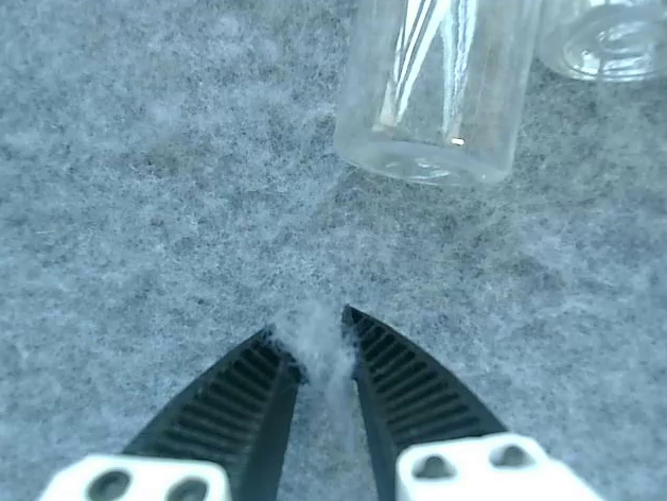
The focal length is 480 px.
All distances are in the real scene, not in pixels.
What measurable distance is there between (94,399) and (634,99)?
0.562ft

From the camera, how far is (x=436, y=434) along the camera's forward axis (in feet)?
0.28

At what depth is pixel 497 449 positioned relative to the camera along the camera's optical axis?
3.01 inches

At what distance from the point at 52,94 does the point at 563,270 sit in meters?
0.15

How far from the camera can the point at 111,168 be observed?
0.14 meters

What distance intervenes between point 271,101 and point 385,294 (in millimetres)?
63

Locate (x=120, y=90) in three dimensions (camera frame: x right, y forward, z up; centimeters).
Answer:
(-6.2, 14.1, 4.7)

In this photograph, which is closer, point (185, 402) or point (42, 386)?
point (185, 402)

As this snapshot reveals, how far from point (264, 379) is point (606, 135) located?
10.9cm

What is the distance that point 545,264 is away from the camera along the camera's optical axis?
129 mm

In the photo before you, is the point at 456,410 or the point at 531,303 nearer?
the point at 456,410

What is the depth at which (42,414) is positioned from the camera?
0.455ft

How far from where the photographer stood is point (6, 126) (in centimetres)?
14.3

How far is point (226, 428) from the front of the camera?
0.09 metres

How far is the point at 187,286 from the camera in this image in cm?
13.7

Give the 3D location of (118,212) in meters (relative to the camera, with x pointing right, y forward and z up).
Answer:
(-0.062, 0.139, 0.011)

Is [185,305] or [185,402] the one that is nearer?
[185,402]

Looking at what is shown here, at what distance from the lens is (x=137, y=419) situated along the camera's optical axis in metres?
0.14

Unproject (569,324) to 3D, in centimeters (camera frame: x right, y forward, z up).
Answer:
(6.3, 12.8, -2.0)

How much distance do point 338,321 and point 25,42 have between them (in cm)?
12.5

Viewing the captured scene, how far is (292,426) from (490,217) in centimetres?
7.9
